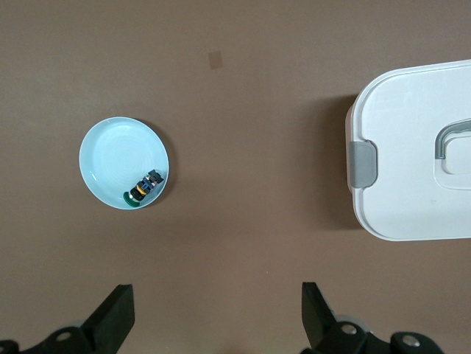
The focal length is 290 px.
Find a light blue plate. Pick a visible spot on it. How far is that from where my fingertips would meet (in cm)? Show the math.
Where the fingertips would meet: at (219, 288), depth: about 16.4 cm
Light blue plate: at (121, 149), depth: about 57.3 cm
Forward = object depth - fingertip depth = 57.3 - 16.4 = 40.9 cm
Right of the fingertips: about -22.3 cm
Down from the fingertips: about -12.4 cm
Total distance = sqrt(forward^2 + right^2 + down^2) = sqrt(40.9^2 + (-22.3)^2 + (-12.4)^2) = 48.2 cm
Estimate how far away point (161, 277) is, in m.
0.625
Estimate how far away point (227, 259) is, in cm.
60.2
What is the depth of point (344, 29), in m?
0.496
